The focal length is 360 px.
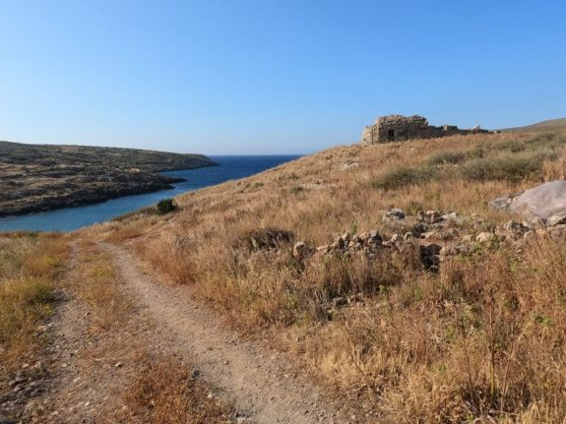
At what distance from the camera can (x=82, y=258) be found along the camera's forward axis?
1267 cm

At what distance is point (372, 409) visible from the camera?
320 cm

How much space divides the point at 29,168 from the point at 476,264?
307 ft

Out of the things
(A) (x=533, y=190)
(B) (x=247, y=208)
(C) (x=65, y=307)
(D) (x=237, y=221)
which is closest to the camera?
(C) (x=65, y=307)

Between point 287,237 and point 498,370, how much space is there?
5.57 metres

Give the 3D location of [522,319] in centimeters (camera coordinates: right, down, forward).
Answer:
(248, 112, 386)

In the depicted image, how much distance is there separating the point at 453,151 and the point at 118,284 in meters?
16.2

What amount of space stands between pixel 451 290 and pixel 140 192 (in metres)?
73.5

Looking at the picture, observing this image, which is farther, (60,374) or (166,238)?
(166,238)

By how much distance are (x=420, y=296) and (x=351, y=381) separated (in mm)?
1645

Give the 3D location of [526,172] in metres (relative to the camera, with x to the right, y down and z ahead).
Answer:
(7.51, -1.22, 11.49)

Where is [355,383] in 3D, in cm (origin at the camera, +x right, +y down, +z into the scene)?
(70, 165, 350)

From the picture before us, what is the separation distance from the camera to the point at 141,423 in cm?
321

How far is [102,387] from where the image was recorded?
3882mm

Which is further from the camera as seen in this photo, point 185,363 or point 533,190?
point 533,190

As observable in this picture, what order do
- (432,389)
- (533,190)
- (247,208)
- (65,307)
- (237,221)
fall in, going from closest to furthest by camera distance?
(432,389), (65,307), (533,190), (237,221), (247,208)

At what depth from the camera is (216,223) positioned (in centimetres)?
1195

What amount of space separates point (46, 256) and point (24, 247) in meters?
2.90

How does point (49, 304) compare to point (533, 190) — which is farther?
point (533, 190)

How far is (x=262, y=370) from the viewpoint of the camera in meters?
4.06

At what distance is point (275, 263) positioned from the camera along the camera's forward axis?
6449 mm

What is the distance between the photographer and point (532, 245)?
16.4 ft

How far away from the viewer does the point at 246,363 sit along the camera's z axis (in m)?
4.24
